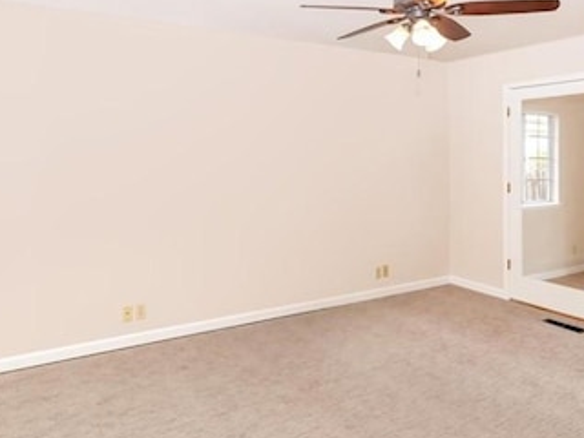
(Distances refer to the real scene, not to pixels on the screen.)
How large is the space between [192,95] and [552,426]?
3335 millimetres

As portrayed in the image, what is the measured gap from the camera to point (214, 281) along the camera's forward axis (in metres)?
4.52

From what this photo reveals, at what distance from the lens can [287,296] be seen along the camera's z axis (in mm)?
4899

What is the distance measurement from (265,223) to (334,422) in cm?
211

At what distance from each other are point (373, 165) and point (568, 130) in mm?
1809

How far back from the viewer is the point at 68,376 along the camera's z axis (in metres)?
3.65

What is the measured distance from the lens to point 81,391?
342cm

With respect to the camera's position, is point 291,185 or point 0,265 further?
point 291,185

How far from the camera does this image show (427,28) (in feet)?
8.87

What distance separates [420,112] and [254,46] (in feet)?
6.49

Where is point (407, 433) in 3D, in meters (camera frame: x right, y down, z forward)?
(0.61, 1.09, 2.81)

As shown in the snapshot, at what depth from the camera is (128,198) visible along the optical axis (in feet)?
13.5

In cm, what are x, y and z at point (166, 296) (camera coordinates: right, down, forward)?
(-97, 59, 431)

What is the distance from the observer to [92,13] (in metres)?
3.84

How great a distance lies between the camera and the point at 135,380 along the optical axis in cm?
356

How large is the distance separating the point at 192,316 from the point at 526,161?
336cm

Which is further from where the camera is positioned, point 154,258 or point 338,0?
point 154,258

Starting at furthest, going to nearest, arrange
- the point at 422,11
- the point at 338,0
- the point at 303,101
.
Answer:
the point at 303,101
the point at 338,0
the point at 422,11

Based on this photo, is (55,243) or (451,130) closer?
(55,243)

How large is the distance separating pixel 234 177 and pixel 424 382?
2.20 meters

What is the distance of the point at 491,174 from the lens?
527cm

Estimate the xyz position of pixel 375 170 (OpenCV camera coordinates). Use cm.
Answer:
(84, -49, 527)

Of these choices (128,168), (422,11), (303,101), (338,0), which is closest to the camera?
(422,11)
